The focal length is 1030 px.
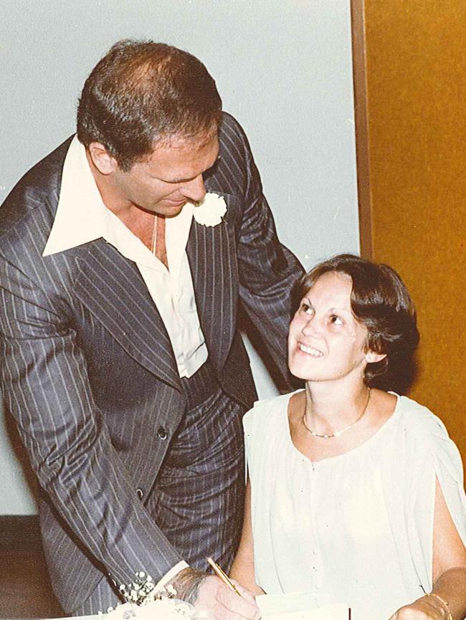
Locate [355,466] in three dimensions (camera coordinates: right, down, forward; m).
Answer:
(0.31, 0.39, 2.58)

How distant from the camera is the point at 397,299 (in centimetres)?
261

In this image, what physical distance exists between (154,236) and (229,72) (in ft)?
5.44

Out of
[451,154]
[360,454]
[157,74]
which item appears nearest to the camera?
[157,74]

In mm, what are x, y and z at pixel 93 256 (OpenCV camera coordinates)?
(-326, -126, 2396)

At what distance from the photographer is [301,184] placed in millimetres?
4121

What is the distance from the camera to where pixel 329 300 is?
2.57 metres

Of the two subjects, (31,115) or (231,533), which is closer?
(231,533)

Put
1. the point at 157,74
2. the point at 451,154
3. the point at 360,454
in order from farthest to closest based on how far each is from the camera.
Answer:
the point at 451,154 → the point at 360,454 → the point at 157,74

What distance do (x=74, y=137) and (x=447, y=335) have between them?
2007 millimetres

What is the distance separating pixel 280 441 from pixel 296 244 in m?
1.58

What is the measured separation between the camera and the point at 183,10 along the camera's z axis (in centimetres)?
398

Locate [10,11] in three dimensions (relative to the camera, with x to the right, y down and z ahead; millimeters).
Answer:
(-889, -1191, 4098)

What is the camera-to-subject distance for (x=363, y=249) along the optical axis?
405cm

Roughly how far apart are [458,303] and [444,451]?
4.82 feet

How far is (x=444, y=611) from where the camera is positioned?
7.04ft

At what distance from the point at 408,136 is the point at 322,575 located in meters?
1.86

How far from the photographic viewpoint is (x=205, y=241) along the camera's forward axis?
103 inches

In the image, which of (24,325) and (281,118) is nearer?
(24,325)

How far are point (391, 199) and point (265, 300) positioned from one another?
1.26 metres

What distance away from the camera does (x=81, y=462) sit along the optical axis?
2.34m

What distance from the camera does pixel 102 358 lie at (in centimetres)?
251

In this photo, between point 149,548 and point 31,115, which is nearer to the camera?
point 149,548
